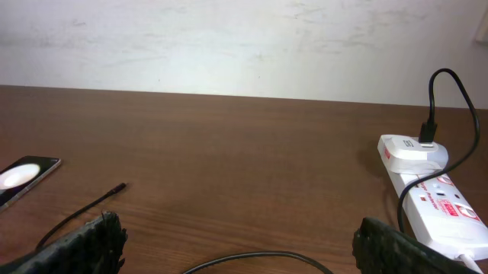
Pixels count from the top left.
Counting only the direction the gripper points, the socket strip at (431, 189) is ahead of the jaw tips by 6.9 inches.
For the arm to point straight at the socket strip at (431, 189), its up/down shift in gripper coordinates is 4.4 inches down.
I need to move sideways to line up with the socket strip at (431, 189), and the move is 9.0 inches to the right.
